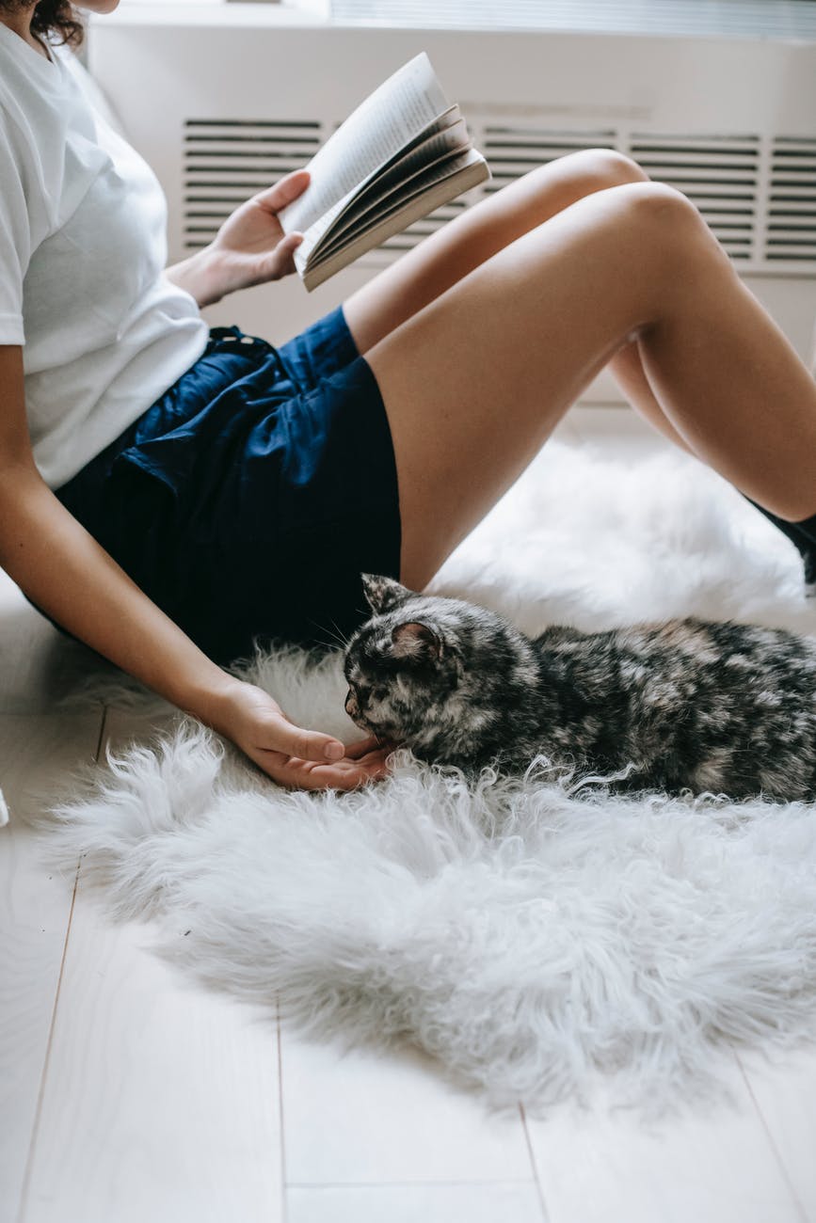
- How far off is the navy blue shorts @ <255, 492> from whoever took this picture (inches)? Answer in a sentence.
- The navy blue shorts @ <255, 492> is at a depth of 57.3 in.
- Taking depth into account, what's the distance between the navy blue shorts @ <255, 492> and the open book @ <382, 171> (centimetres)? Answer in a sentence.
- In the real scene, the navy blue shorts @ <255, 492> and the open book @ <382, 171> are separated by 26.7 cm, point to point.
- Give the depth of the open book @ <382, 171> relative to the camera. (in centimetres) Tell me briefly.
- The open book @ <382, 171> sits 143.4 cm from the camera.
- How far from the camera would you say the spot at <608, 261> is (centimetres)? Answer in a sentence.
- From the lens, the spot at <608, 261> is about 147.3 cm away.
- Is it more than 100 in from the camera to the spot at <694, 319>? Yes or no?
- no
